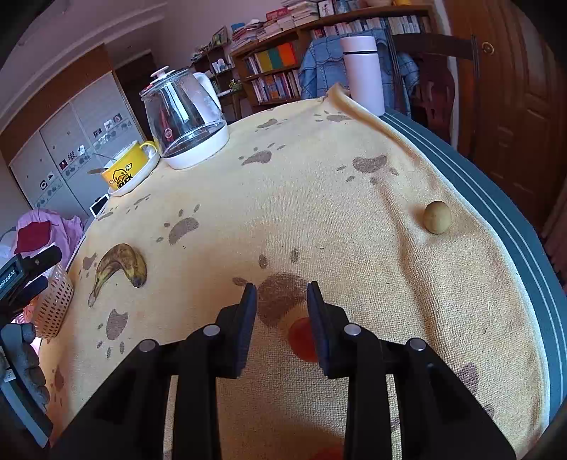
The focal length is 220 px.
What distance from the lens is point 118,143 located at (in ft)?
8.178

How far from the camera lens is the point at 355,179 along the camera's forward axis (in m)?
0.214

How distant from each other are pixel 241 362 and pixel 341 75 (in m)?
1.170

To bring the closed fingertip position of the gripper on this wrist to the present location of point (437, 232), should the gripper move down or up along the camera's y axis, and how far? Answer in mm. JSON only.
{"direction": "up", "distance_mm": 37}

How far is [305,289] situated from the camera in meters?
0.148

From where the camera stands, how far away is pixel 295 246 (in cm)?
17.7

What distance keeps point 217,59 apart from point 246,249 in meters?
2.536

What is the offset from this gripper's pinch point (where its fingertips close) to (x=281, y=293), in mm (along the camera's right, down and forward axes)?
(-2, 6, 22)

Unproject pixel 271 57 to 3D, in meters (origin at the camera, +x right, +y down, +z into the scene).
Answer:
(-0.076, -1.349, 1.276)

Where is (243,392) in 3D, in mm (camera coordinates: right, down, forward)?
(-24, 98, 106)

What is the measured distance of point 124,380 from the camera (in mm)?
45

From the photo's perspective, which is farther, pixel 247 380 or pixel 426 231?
pixel 426 231

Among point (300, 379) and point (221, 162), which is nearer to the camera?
point (300, 379)

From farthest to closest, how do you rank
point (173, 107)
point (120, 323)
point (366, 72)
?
point (173, 107)
point (366, 72)
point (120, 323)

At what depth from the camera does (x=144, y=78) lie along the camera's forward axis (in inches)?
131.10

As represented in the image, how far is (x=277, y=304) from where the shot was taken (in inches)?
5.74

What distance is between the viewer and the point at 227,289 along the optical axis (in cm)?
16.6

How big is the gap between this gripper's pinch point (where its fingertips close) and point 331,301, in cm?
3.3

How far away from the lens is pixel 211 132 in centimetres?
35.3

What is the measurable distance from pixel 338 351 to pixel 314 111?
16.07 inches

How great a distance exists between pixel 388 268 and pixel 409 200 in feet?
0.255

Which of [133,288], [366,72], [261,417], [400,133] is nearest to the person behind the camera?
[261,417]

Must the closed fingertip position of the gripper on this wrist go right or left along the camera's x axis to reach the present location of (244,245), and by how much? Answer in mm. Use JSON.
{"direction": "left", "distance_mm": 35}

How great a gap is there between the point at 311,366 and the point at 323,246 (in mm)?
91

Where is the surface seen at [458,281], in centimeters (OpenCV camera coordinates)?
(11.4, 3.1, 10.4)

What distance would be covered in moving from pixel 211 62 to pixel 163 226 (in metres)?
2.434

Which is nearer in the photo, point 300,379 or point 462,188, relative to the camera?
point 300,379
